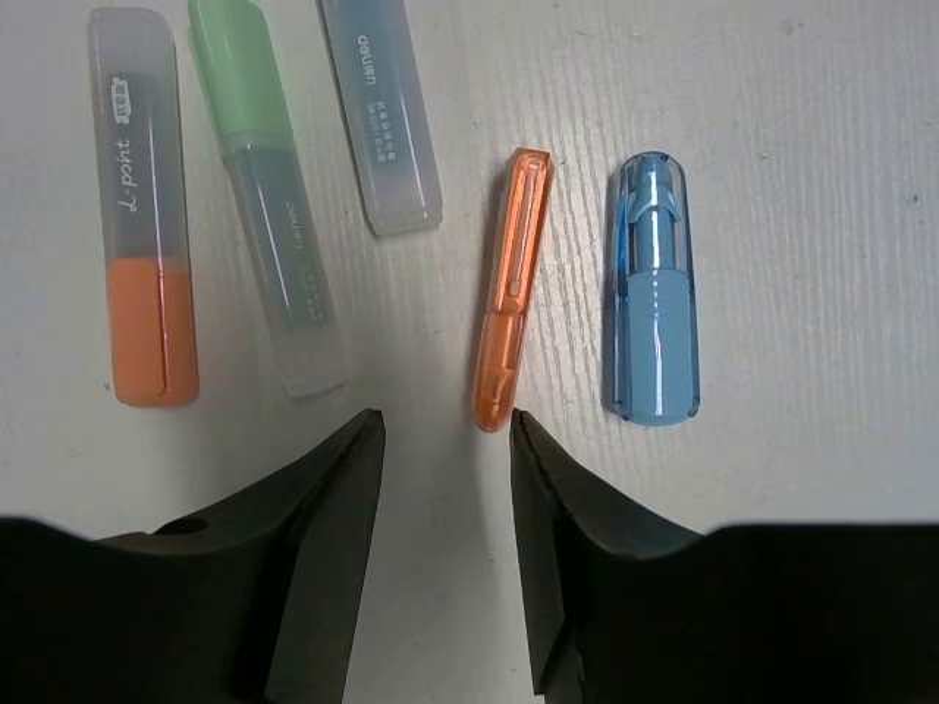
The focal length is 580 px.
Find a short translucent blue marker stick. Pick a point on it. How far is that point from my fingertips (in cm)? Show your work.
Where the fingertips would meet: pixel (445, 424), depth ≈ 14.9 cm
Short translucent blue marker stick: pixel (656, 385), depth ≈ 17.8 cm
Forward = object depth - fingertip depth = 17.8 - 14.9 = 2.9 cm
Right of the fingertips ≈ 6.4 cm
Down from the fingertips ≈ -0.9 cm
Total distance = √(forward² + right² + down²) = √(2.9² + 6.4² + (-0.9)²) = 7.1 cm
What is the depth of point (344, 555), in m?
0.104
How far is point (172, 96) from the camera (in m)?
0.173
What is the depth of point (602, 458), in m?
0.194
